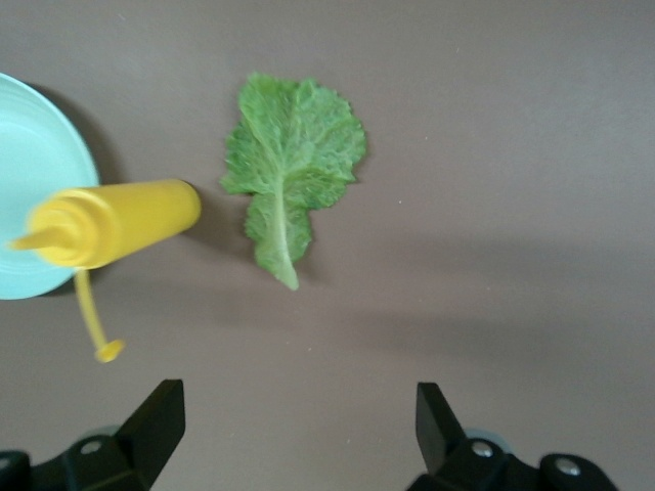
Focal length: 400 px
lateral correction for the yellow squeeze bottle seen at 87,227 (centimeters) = left: 12.0
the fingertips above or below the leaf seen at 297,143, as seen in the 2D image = below
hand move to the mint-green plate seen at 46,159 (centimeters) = left: 23.8 / up: 11.6 / forward: 19.9
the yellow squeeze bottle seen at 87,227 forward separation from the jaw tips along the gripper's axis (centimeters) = 5.8
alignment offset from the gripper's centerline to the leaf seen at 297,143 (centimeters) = left: 1.4 / up: 12.5
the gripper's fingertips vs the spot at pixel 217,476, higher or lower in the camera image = higher
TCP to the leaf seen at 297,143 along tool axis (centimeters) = 17.6
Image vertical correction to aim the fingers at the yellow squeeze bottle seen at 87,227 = up
